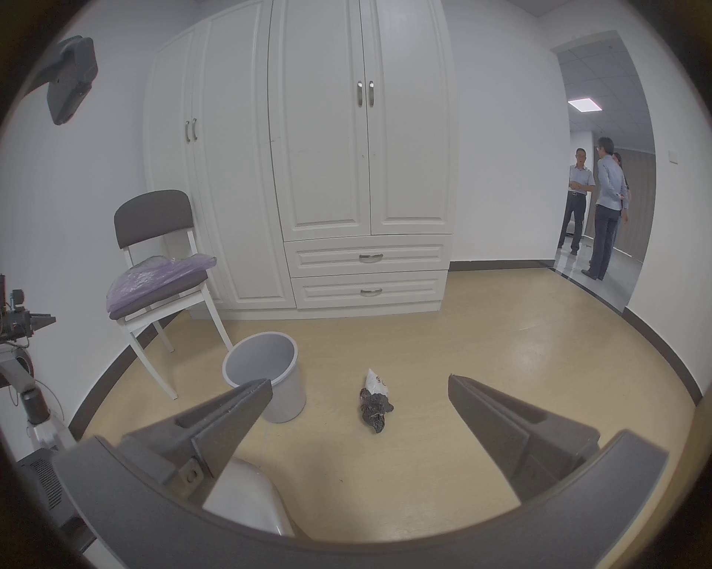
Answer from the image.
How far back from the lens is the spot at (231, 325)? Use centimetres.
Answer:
Approx. 101.2 cm
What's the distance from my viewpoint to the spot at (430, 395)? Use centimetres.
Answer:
Approx. 60.3 cm
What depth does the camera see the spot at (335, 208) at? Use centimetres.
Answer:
Approx. 77.9 cm
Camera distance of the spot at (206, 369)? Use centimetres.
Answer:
Approx. 70.3 cm
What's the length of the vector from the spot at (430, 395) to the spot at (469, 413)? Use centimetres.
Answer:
Approx. 66.6 cm
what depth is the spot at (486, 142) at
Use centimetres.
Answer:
Approx. 105.9 cm
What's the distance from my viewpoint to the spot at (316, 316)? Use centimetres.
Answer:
Approx. 104.3 cm
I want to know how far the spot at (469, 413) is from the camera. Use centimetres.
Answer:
Approx. 6.8 cm
